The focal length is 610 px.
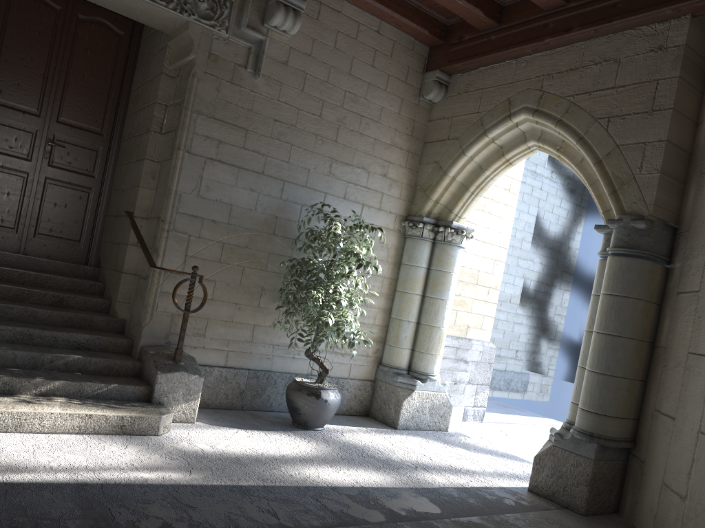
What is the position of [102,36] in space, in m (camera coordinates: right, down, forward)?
(-1.95, -2.01, 4.77)

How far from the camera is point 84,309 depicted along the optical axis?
438 centimetres

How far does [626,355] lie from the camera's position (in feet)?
11.5

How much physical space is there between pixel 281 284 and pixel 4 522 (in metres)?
2.70

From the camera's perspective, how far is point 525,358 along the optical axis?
20.6 ft

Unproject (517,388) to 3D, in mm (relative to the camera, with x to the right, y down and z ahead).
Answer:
(2508, 1458, 9276)

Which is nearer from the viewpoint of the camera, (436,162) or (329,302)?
(329,302)

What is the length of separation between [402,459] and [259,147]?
7.78 feet

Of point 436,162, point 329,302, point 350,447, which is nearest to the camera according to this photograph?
point 350,447

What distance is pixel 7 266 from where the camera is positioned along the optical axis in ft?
14.6

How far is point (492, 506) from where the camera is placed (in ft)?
11.0

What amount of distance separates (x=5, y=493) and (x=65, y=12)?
12.4 feet

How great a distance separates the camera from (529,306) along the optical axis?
250 inches

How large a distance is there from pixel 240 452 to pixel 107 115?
119 inches

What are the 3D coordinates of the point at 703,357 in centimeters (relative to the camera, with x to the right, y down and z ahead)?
(169, 31, 294)

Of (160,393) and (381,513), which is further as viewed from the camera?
(160,393)

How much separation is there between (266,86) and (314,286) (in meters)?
1.47

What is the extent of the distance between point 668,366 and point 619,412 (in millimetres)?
387

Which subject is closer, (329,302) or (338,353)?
(329,302)

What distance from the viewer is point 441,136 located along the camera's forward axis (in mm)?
5036

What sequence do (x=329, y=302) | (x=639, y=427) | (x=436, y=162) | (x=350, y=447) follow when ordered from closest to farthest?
(x=639, y=427)
(x=350, y=447)
(x=329, y=302)
(x=436, y=162)

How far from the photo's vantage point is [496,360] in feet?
29.4

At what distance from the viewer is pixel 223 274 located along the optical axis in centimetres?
429
